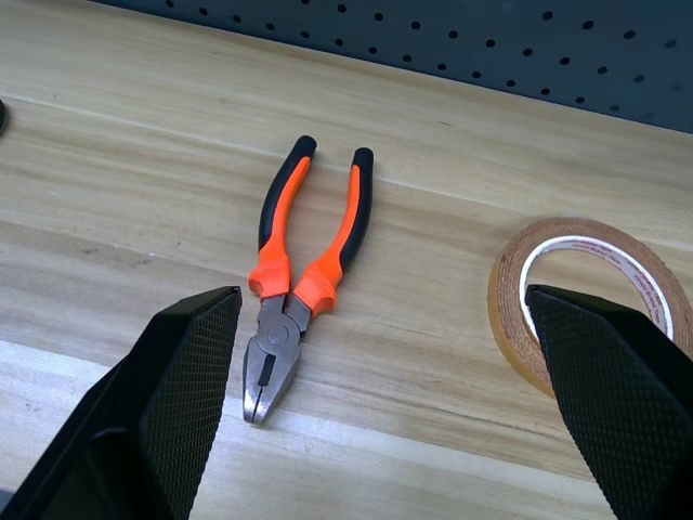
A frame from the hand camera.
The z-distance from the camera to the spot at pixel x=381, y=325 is 21.5 centimetres.
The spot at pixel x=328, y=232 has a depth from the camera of 23.8 centimetres.
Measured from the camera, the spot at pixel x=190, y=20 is 30.6 centimetres away.
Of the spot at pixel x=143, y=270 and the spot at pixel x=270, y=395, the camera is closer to the spot at pixel x=270, y=395.
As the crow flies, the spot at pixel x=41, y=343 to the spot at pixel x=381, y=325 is 16.0 centimetres.
